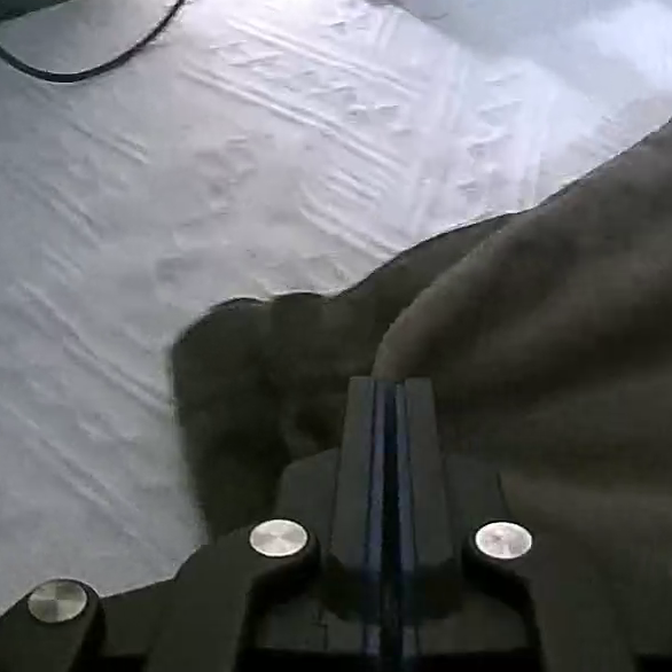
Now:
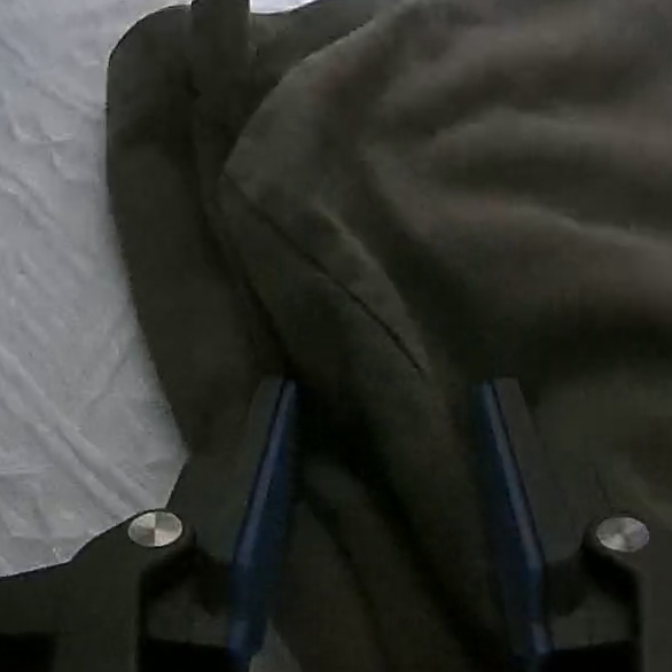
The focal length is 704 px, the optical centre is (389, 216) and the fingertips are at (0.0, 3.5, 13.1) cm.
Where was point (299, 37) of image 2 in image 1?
[374, 314]
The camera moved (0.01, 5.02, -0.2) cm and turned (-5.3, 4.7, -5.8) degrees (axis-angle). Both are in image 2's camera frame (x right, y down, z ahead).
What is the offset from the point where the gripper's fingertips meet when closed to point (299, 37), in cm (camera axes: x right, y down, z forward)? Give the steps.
In image 1: (374, 314)
Lens distortion: small
Corrected for the turn = (374, 314) rotated by (5.3, -4.7, 5.8) degrees = (310, 244)
Disparity in y = 244 - 37 = 207 px
Pixels from centre = 244 - 216 = 28 px
Depth = (focal length · move down - pixels from centre · move ahead) / disparity = (704 · 5.02 - 28 · (-0.2)) / 207 = (3534.08 - (-5.6)) / 207 = 3539.68 / 207 = 17.1 cm
Right of the camera ≈ -2.2 cm
Down from the camera ≈ -4.5 cm
Offset = (right, down, depth) - fingertips = (-2.2, -4.5, 17.1) - (0.0, 3.5, 13.1) = (-2.2, -8.0, 4.0) cm
Is that point where the fingertips would close? no
